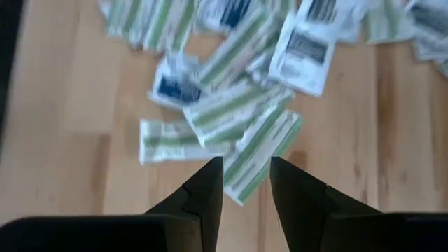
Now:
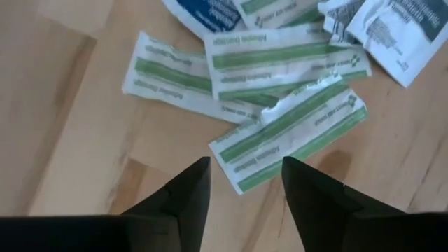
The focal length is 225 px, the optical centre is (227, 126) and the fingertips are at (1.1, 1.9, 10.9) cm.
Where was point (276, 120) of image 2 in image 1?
[247, 145]
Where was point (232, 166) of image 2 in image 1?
[230, 186]
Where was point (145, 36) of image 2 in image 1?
[144, 121]
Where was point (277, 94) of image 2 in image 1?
[241, 128]
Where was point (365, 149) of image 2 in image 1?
[311, 144]
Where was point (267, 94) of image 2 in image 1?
[235, 131]
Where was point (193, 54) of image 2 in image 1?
[178, 122]
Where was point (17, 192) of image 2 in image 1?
out of view
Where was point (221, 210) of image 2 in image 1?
[232, 221]
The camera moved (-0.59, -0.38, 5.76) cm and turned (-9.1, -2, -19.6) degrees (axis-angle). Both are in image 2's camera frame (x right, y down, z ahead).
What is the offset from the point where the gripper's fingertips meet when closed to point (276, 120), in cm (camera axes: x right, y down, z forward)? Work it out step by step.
Same point in image 1: (247, 145)
Lens distortion: small
With the camera's turn undone = (247, 145) rotated by (9.1, 2, 19.6) degrees = (253, 117)
Shift in x = 253 - 276 = -23 px
Pixels from centre = 253 - 227 = 26 px
Depth = (focal length * move right - pixels from centre * move ahead) / shift = (225 * (-0.59) - 26 * 5.76) / (-23) = (-132.75 - 149.76) / (-23) = -282.51 / (-23) = 12.3 cm
Right of the camera = (x - centre x) * depth / focal length = (276 - 227) * 12.3 / 225 = 2.7 cm
Down from the camera = (y - centre y) * depth / focal length = (120 - 126) * 12.3 / 225 = -0.3 cm
From the fingertips = (right, down, depth) - fingertips = (2.7, -0.3, 12.3) - (1.1, 1.9, 10.9) = (1.6, -2.2, 1.4) cm
Would closing now pinch that exact spot? no
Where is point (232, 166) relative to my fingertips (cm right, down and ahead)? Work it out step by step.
Same point in image 1: (230, 186)
Lens distortion: small
With the camera's turn undone = (230, 186) rotated by (9.1, 2, 19.6) degrees = (224, 149)
Shift in y = 149 - 166 = -17 px
Pixels from centre = 149 - 126 = 23 px
Depth = (focal length * move down - pixels from centre * move ahead) / shift = (225 * (-0.38) - 23 * 5.76) / (-17) = (-85.5 - 132.48) / (-17) = -217.98 / (-17) = 12.8 cm
Right of the camera = (x - centre x) * depth / focal length = (232 - 227) * 12.8 / 225 = 0.3 cm
Down from the camera = (y - centre y) * depth / focal length = (166 - 126) * 12.8 / 225 = 2.3 cm
From the fingertips = (right, down, depth) - fingertips = (0.3, 2.3, 12.8) - (1.1, 1.9, 10.9) = (-0.8, 0.4, 1.9) cm
Would closing now pinch that exact spot? no
